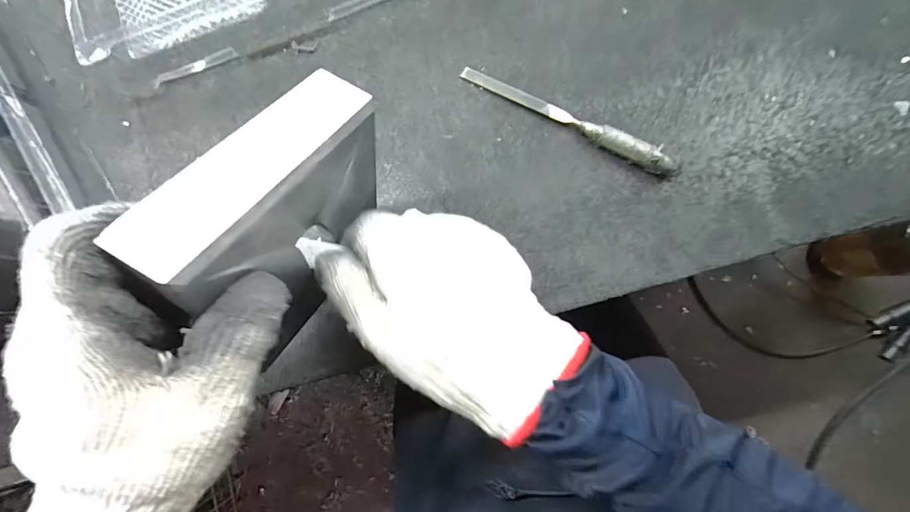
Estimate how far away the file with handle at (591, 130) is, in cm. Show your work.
Endpoints: (467, 66), (677, 171)
Physical size ≈ 17.9 cm
Size in the image = √((677 − 467)² + (171 − 66)²) = 235 px
Focal length ≈ 410 px
Depth = focal length × physical size / size in the image = 410 × 17.9 / 235 = 31.2 cm
